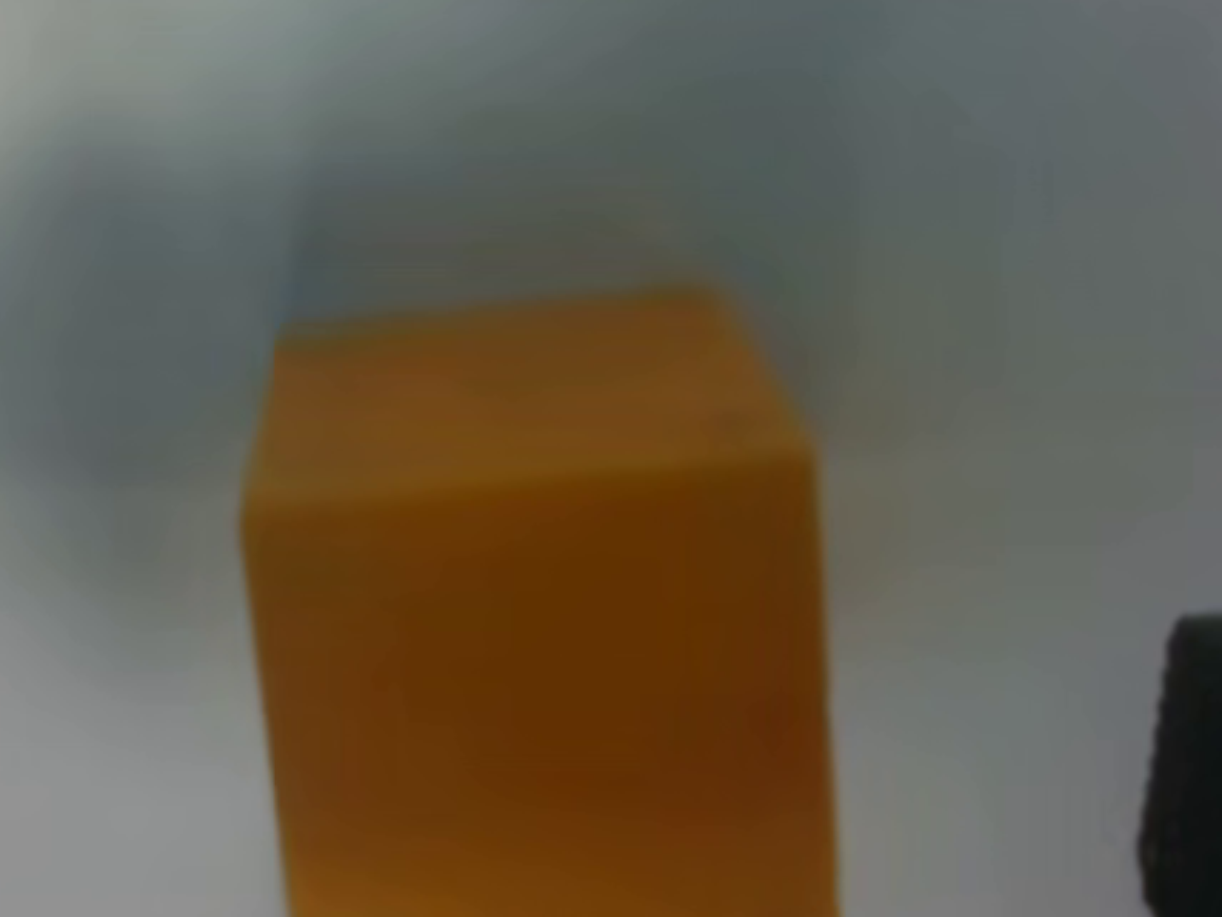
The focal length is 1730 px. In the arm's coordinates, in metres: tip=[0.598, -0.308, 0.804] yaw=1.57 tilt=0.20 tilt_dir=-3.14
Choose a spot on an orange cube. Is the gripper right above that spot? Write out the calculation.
Orange cube: pixel (535, 627)
Going straight down, the gripper lands at: (498, 710)
Offset right in the image: about 0.003 m
Offset up in the image: about 0.006 m
Image right, in the arm's axes = (cos(yaw), sin(yaw)) = (cos(1.57), sin(1.57)) = (0.001, 1.000)
Image up, in the arm's axes = (-sin(yaw), cos(yaw)) = (-1.000, 0.001)
Move = offset right * image right + offset up * image up = 0.003 * (0.001, 1.000) + 0.006 * (-1.000, 0.001) = (-0.006, 0.003) m
Goal = tip + move = (0.598, -0.308) + (-0.006, 0.003) = (0.592, -0.305) m
Length of the move = sqrt((-0.006)^2 + 0.003^2) = 0.007 m
Lined up (within 0.02 m)? 0.007 < 0.02, so yes
